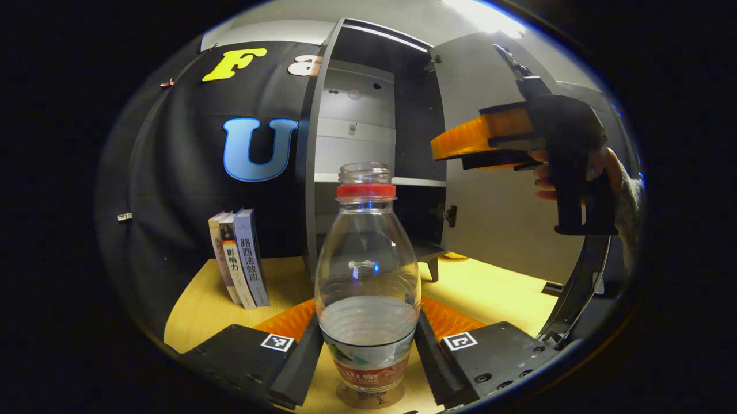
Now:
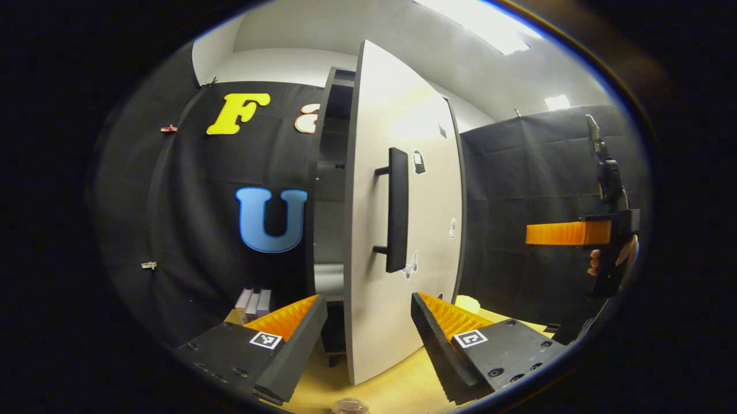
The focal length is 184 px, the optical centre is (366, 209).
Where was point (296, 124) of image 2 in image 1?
[289, 69]
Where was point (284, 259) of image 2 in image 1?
[268, 187]
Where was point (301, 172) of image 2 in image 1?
[292, 105]
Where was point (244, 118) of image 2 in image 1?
[240, 66]
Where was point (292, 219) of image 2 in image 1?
[279, 146]
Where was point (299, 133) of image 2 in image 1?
[292, 75]
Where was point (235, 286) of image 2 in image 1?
hidden
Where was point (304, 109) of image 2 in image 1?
[297, 58]
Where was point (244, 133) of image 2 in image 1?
[239, 77]
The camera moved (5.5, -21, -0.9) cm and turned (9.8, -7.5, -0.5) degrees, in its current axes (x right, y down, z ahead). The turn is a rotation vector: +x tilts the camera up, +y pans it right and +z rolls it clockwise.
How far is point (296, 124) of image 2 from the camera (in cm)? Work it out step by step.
Match in image 1: (289, 69)
Lens distortion: too large to triangulate
Depth ≈ 76.2 cm
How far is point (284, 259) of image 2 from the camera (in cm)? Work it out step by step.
Match in image 1: (268, 187)
Lens distortion: too large to triangulate
Depth ≈ 69.3 cm
